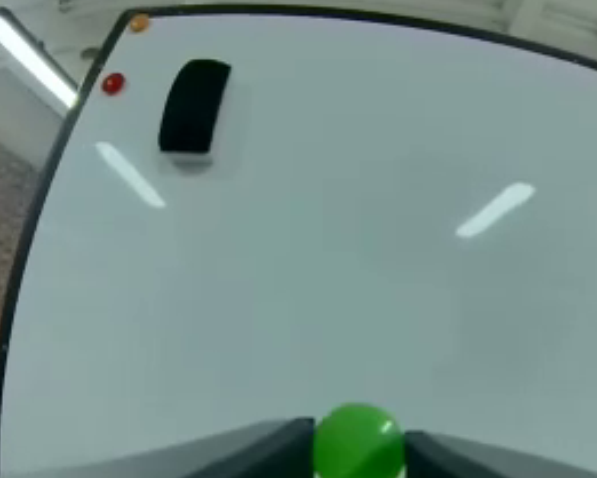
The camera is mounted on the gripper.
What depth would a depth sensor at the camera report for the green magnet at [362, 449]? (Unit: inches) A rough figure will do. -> Somewhere near 4 inches.
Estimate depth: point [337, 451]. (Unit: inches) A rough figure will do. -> The camera is 4 inches from point [337, 451].
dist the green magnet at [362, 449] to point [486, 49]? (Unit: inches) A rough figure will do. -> My estimate is 18 inches.
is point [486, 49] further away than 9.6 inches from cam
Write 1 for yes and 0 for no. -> 1
